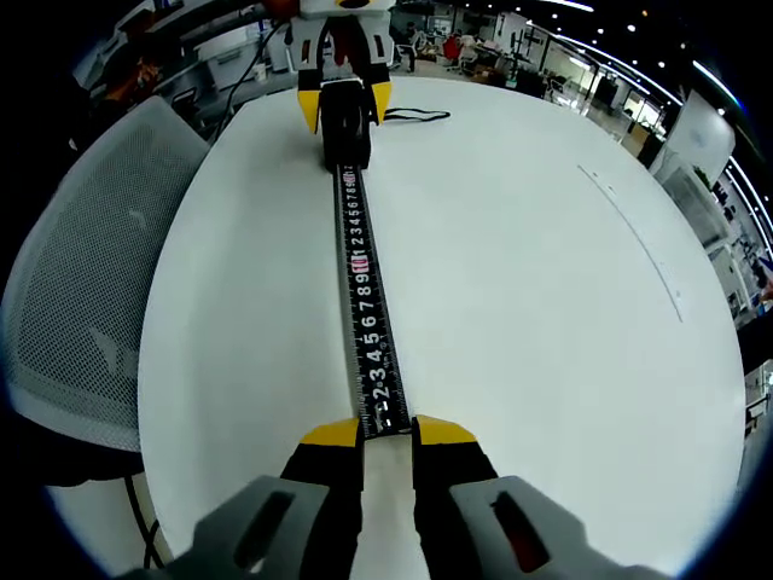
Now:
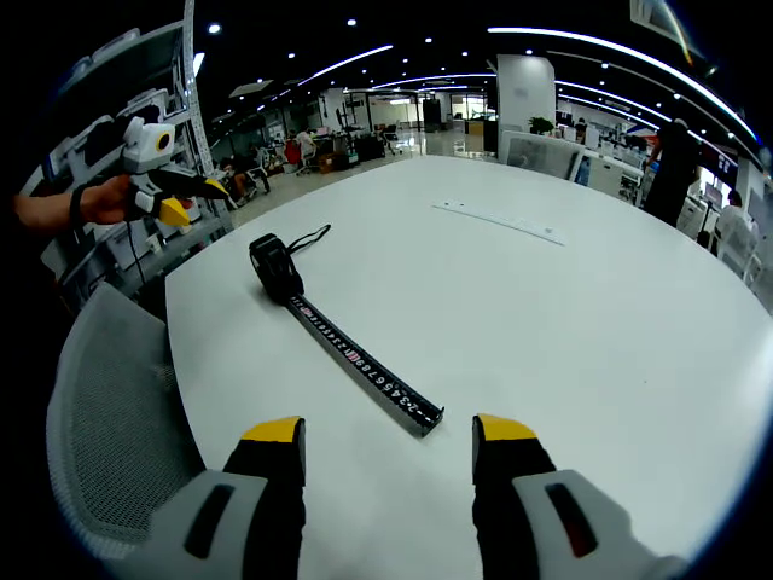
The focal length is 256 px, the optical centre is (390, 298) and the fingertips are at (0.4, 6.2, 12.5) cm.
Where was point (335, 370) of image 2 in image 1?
[330, 273]
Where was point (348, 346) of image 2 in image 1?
[365, 246]
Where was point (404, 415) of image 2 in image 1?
[360, 396]
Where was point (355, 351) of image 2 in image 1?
[369, 257]
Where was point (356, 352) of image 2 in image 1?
[369, 260]
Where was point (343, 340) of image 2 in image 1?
[365, 234]
